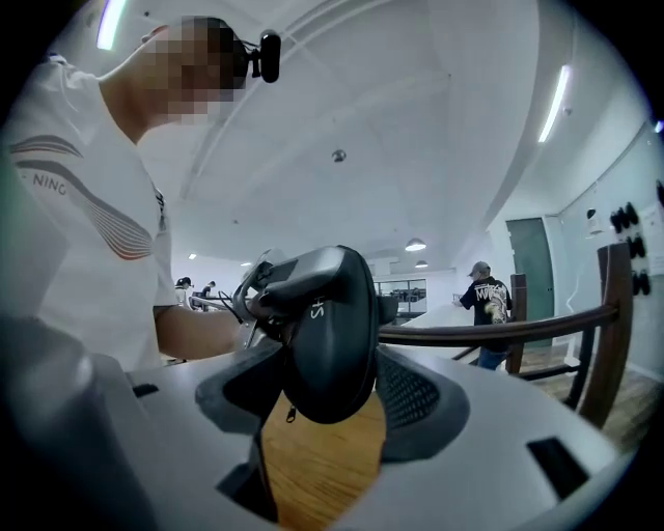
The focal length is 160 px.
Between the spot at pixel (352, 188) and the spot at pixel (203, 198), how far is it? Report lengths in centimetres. 365.7
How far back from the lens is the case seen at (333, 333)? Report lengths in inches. 3.5
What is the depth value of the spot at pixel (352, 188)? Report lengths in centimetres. 317.4
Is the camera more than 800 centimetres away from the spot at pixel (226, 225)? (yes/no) No.
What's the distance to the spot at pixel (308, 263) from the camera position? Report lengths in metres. 0.106
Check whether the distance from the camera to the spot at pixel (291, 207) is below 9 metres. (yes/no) Yes.
